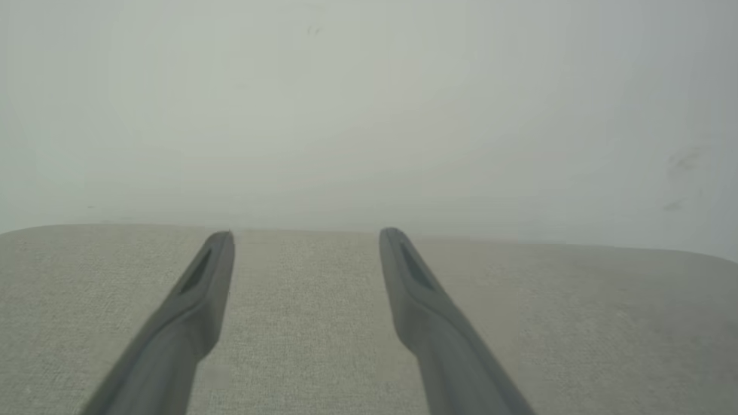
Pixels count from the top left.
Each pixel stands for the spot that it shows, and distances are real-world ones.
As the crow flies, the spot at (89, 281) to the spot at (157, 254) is 0.071 meters.
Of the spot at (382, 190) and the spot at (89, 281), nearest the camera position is the spot at (89, 281).
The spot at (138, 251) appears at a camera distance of 0.375 meters.
